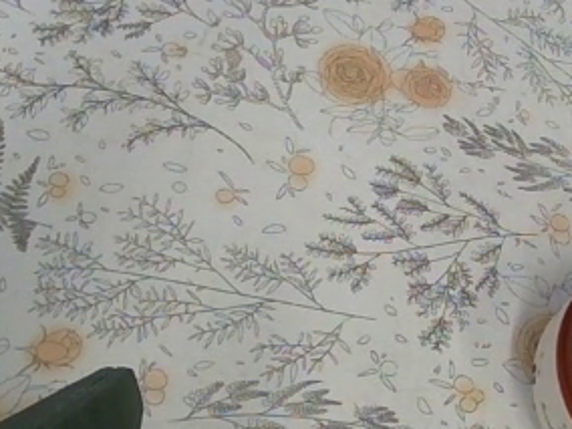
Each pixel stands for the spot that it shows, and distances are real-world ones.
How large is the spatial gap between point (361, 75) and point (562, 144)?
11.7 cm

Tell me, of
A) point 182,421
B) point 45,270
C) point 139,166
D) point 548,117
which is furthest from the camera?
point 548,117

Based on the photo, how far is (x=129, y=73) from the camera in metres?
0.462

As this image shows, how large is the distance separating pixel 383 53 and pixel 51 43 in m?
0.173

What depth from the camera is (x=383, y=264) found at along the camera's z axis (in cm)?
42.5

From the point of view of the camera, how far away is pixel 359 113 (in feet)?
1.522

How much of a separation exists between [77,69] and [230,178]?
9.7cm

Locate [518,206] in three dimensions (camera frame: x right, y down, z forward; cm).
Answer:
(12.3, -0.4, 44.8)

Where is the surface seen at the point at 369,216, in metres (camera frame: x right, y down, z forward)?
(0.043, 0.001, 0.437)

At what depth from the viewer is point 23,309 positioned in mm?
401

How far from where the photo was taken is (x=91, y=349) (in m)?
0.395

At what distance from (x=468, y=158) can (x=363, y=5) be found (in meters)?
0.110

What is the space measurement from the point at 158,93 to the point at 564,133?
0.220m

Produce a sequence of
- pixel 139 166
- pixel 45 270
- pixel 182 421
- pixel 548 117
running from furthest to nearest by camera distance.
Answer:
pixel 548 117, pixel 139 166, pixel 45 270, pixel 182 421

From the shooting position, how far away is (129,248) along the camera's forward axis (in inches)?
16.45

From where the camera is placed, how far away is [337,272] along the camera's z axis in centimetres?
42.1

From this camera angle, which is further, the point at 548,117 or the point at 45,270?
the point at 548,117

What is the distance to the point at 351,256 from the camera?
1.398 feet

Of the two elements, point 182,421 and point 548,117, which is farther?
point 548,117

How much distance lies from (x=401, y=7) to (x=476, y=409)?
0.235 m

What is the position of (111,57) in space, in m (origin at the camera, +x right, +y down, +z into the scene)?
(-0.087, -0.080, 0.465)

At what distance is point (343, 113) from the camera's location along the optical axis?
0.463 meters
